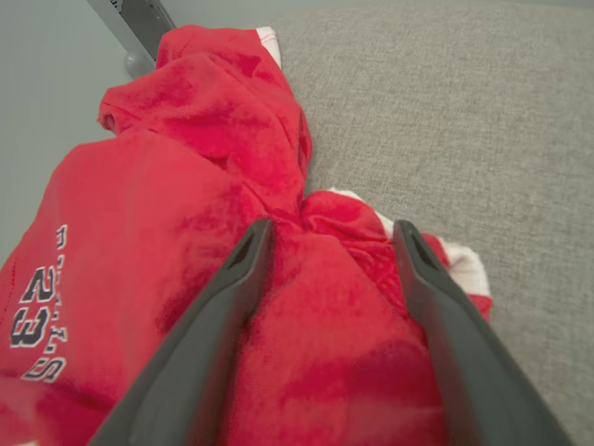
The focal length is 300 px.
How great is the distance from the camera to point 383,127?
12.6 cm

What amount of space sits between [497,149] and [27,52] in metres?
0.515

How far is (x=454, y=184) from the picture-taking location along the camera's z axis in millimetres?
103

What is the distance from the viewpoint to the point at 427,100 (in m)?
0.127

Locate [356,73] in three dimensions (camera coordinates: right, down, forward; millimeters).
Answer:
(31, -77, 150)

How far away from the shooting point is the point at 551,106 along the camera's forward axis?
0.107 meters

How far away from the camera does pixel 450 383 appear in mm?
64

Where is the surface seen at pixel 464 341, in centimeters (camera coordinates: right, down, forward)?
(3.7, 2.6, 6.3)

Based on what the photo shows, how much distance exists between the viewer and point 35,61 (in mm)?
378

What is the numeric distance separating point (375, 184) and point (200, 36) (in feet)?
0.426

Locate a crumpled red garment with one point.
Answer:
[172, 205]

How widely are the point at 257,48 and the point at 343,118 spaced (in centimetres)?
6.4

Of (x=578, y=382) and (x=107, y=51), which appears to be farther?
(x=107, y=51)

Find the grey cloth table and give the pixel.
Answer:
(544, 155)

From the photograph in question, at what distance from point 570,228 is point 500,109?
5.6 cm

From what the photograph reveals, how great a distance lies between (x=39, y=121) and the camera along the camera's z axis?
0.406 m

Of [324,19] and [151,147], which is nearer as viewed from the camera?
[151,147]

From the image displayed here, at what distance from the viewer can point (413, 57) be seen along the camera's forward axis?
0.475 ft
